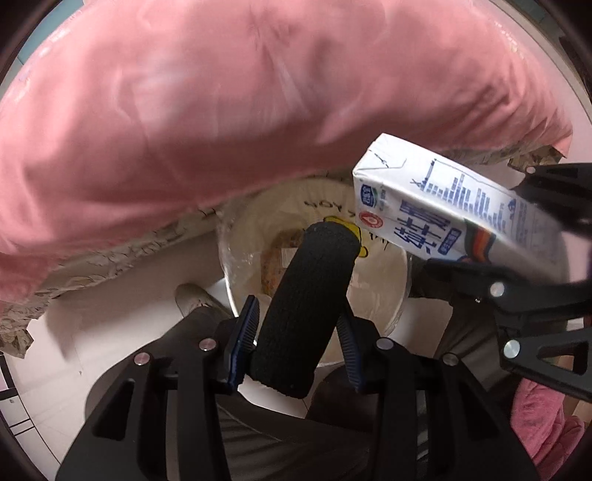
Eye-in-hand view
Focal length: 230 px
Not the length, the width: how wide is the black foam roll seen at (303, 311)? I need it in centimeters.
3.0 centimeters
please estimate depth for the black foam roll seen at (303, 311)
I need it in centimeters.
9.1 centimeters
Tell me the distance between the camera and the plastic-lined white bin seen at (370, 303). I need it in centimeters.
34.7 centimeters
